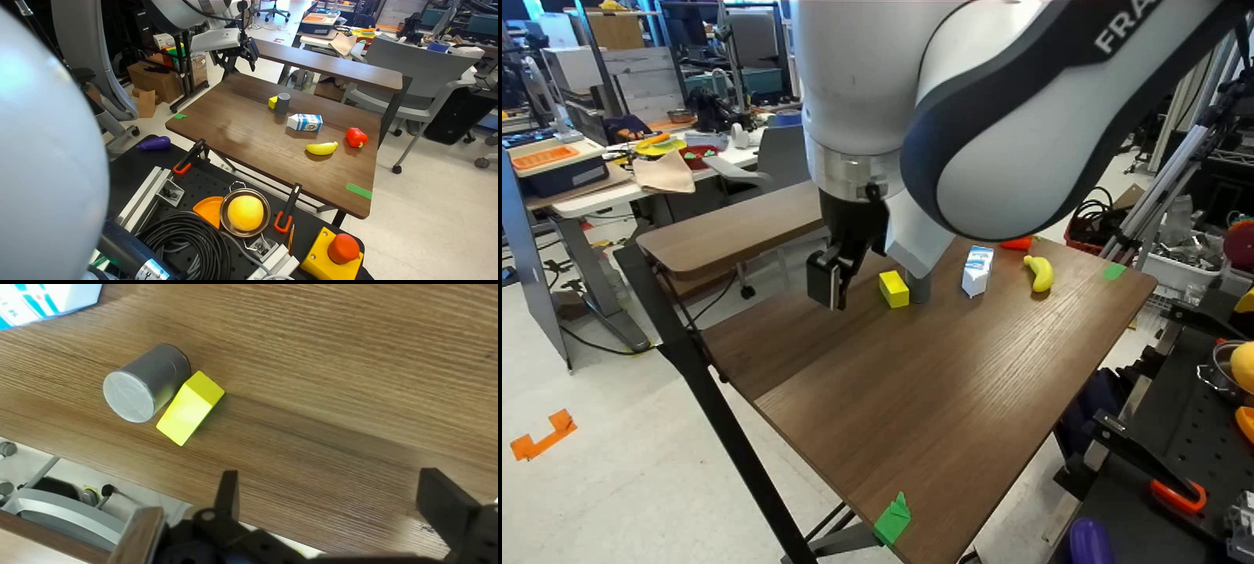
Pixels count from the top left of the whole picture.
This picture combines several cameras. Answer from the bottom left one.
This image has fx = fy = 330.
Report the longest visible dimension of the yellow block at <189, 411>. Give it in centimeters. Roughly is fine. Don't use digits.
Six centimetres.

I'm about to grab the yellow block at <189, 411>. How wide is it? Give it in centimeters. Roughly is fine. Don't use digits.
Three centimetres.

camera to the yellow block at <189, 411> distance pls
Give it in centimeters. Roughly is fine. Don't use digits.
Twenty-seven centimetres.

